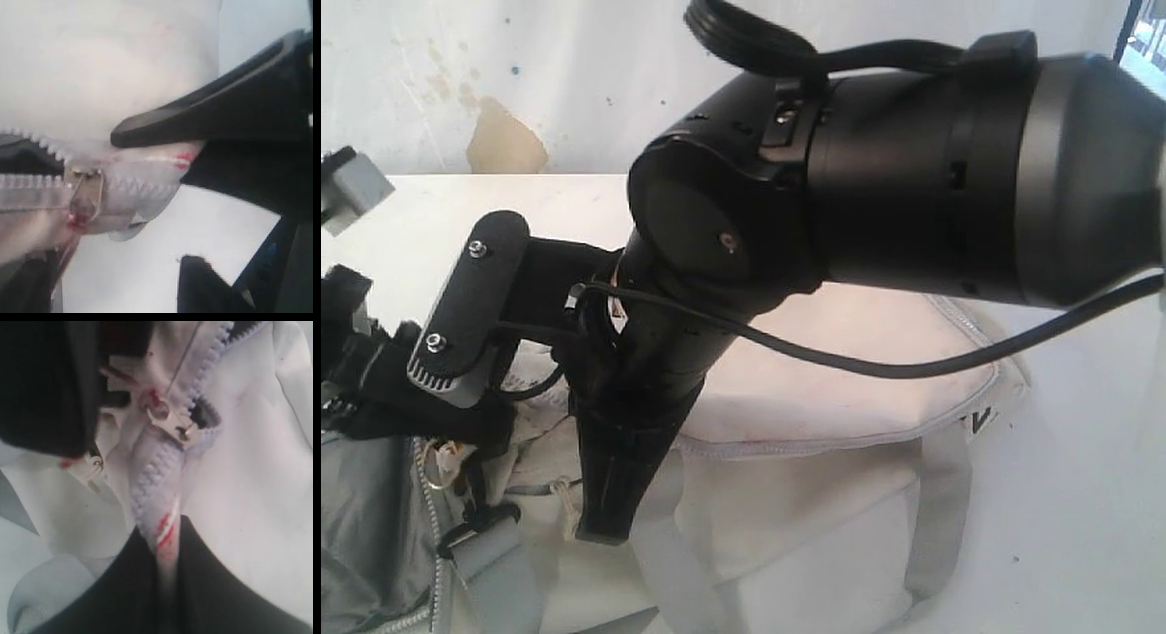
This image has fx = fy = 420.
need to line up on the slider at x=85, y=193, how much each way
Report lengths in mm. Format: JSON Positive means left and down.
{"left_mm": 9, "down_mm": -20}
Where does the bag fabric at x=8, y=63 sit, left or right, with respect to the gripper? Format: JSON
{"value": "left"}
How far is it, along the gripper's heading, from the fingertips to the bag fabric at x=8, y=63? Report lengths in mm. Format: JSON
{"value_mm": 172}
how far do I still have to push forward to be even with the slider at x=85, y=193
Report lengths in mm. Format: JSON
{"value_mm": 17}
